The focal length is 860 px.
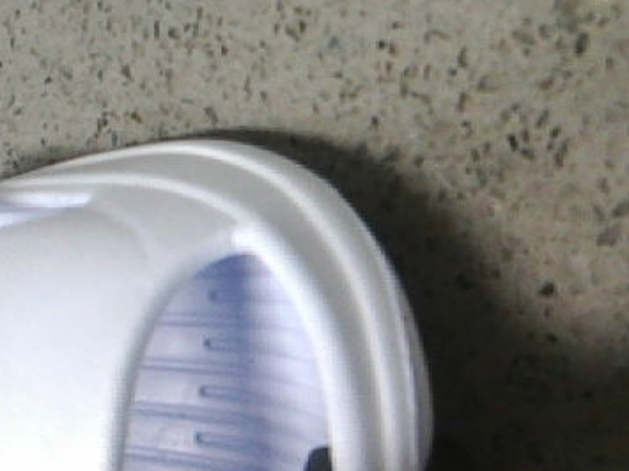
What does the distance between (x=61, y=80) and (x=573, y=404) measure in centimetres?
13.3

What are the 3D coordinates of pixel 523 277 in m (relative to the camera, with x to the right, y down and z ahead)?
(0.030, 0.006, 0.122)

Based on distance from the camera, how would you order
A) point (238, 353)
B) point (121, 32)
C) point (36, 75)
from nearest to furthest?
point (238, 353)
point (121, 32)
point (36, 75)

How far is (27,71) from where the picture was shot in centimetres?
20.5

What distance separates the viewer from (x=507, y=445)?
12.4cm

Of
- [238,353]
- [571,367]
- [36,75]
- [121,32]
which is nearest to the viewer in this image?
[571,367]

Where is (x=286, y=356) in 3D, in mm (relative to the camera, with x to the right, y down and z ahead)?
(-5, 19, 139)

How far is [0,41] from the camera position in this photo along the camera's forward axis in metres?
0.212

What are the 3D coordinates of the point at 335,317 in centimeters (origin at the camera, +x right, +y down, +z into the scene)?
(0.3, 1.1, 11.1)

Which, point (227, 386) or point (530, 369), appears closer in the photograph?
point (530, 369)

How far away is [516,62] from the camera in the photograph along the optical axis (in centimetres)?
12.4

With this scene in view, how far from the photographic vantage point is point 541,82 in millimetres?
121

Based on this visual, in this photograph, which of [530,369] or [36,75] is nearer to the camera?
[530,369]

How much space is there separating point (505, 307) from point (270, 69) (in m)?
0.062

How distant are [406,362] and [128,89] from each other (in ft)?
0.324

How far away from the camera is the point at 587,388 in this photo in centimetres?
11.6

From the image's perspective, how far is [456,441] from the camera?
13.0 cm

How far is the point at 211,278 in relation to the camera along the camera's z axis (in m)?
0.144

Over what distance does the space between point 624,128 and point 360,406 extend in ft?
0.166

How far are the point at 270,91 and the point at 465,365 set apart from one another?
0.060 m

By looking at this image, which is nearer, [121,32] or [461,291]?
[461,291]

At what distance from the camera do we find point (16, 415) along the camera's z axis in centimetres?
13.1

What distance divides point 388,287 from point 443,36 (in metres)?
0.041
